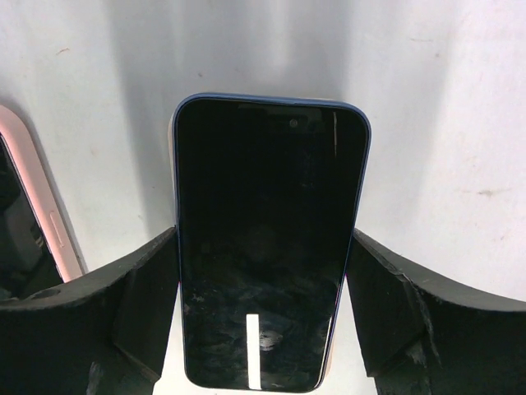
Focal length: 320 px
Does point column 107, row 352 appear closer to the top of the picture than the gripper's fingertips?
No
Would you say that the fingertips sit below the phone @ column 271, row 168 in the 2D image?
Yes
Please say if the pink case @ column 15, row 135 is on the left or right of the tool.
Left
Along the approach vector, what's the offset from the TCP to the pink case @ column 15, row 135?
1.8 cm
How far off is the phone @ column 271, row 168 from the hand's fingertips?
4.1 cm
